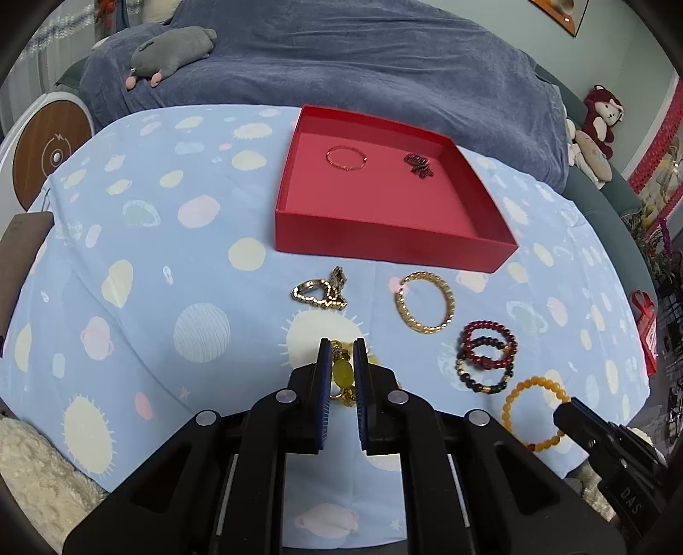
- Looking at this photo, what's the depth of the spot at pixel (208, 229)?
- 8.9 inches
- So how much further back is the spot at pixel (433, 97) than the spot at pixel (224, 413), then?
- 26.7 inches
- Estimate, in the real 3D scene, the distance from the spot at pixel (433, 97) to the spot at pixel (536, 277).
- 35.7 inches
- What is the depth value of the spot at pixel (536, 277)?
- 11.3 inches
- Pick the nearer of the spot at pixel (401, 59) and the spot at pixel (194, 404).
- The spot at pixel (194, 404)
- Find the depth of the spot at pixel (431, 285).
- 9.5 inches
